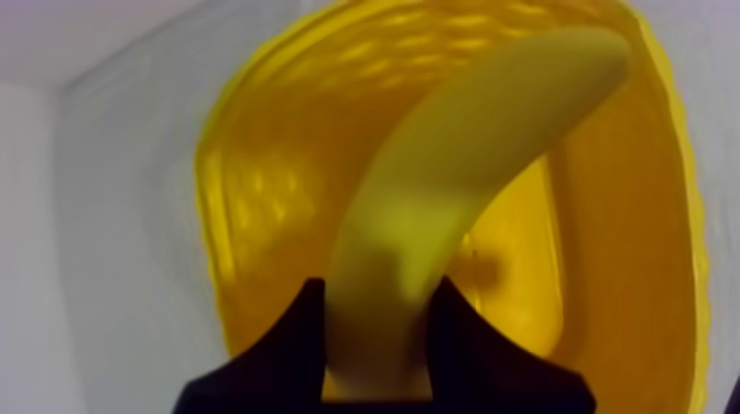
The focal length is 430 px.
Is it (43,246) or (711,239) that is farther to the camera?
(43,246)

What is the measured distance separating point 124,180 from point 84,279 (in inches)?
4.95

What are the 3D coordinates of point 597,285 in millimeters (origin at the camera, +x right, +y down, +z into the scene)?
(138, 46, 229)

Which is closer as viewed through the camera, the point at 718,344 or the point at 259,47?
the point at 718,344

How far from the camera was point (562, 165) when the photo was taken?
9.38 inches

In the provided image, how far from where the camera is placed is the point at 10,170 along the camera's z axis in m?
0.365

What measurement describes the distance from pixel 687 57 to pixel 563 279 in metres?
0.170

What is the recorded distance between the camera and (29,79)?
36.9 cm

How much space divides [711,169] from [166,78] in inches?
16.35

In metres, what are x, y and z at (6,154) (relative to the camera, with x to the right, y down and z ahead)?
(-0.426, -0.065, 0.360)

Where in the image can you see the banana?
(463, 176)

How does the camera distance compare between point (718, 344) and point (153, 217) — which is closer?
point (718, 344)

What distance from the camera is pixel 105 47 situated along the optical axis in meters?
0.338

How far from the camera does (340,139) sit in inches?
9.37

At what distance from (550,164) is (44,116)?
518mm

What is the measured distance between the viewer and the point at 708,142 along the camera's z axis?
205mm

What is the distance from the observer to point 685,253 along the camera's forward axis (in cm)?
20.9

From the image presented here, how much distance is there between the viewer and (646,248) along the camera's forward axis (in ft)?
0.718
